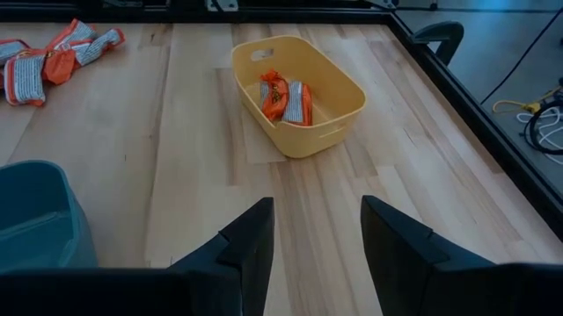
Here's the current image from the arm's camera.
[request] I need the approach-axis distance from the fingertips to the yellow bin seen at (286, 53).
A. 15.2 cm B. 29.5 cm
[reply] B.
